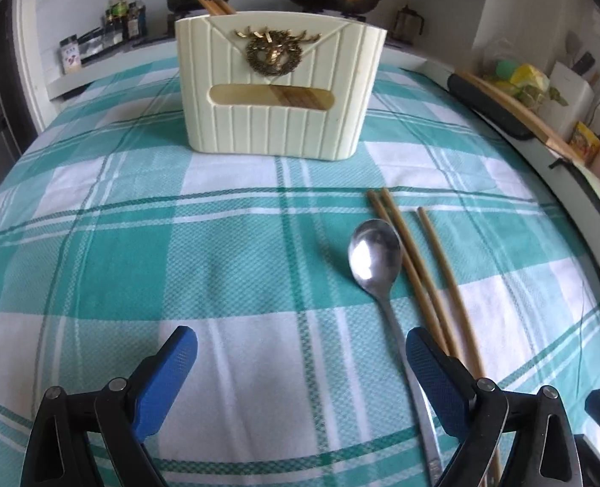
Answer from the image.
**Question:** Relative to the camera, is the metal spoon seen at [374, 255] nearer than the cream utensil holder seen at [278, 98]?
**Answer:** yep

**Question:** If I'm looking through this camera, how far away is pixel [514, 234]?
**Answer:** Pixel [514, 234] sits about 20.3 centimetres away.

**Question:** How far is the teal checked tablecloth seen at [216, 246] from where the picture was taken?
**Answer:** Roughly 15.8 centimetres from the viewpoint.

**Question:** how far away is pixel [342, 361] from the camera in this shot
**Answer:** Depth: 12.3 centimetres.

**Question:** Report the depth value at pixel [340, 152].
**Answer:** Around 22.0 centimetres.

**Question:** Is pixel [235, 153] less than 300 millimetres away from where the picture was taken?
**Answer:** yep

